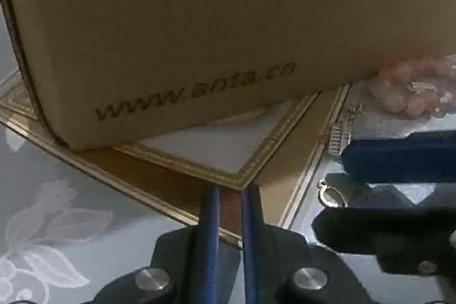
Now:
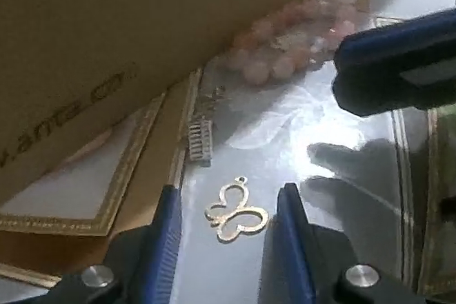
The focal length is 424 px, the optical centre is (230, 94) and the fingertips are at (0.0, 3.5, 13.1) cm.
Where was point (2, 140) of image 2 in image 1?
[183, 81]
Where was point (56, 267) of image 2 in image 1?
[187, 201]
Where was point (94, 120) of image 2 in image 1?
[258, 95]
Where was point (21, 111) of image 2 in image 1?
[211, 62]
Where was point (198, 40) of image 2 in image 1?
[354, 62]
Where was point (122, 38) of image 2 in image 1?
[315, 37]
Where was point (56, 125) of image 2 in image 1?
[231, 86]
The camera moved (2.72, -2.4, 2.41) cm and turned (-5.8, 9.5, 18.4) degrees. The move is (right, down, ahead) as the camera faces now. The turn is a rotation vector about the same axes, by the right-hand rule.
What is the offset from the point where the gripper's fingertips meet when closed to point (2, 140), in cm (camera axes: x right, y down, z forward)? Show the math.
In image 1: (183, 81)
Lens distortion: too large to triangulate
Depth ≈ 11.2 cm
Right of the camera ≈ -6.8 cm
Down from the camera ≈ 1.4 cm
From the fingertips = (right, down, depth) − fingertips = (-6.8, 1.4, 11.2) − (0.0, 3.5, 13.1) = (-6.8, -2.1, -1.9) cm
Between the fingers? no
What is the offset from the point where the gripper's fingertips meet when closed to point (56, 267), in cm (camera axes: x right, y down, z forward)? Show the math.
In image 1: (187, 201)
Lens distortion: too large to triangulate
Depth ≈ 11.6 cm
Right of the camera ≈ -5.4 cm
Down from the camera ≈ 5.4 cm
From the fingertips = (right, down, depth) − fingertips = (-5.4, 5.4, 11.6) − (0.0, 3.5, 13.1) = (-5.4, 1.9, -1.5) cm
Between the fingers? no
